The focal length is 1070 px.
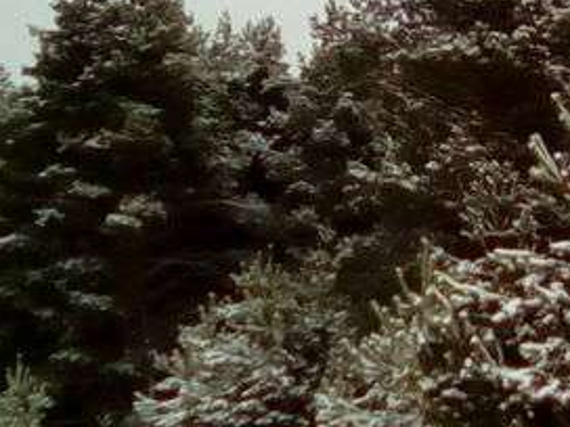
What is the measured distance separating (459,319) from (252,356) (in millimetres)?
6700

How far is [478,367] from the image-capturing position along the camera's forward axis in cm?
894

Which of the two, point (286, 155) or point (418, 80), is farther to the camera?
point (286, 155)

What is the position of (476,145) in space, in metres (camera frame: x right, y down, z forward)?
(3.15, -1.12, 17.67)

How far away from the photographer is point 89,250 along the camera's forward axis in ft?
88.3

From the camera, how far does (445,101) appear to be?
62.2 ft

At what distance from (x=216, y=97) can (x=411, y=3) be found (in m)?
11.6

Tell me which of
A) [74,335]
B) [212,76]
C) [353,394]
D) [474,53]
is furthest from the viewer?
[212,76]

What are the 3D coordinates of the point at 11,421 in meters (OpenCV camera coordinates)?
(-5.07, 3.87, 19.62)

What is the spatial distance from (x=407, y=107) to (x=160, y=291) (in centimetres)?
1060

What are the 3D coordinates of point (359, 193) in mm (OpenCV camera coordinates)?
(1789, -478, 25798)

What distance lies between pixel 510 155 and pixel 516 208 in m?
1.73

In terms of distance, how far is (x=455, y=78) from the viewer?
1857 cm

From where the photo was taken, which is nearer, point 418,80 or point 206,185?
point 418,80

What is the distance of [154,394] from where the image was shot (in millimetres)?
24908

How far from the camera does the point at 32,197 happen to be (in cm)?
2827

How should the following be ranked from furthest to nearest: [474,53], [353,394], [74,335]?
[74,335]
[474,53]
[353,394]

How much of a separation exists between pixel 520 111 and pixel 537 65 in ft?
2.77

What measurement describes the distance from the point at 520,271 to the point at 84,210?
1826 cm

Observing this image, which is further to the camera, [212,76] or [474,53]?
[212,76]

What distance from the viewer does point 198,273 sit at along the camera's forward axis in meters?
27.9

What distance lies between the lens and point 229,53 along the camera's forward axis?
38738mm

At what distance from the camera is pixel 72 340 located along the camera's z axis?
84.9ft
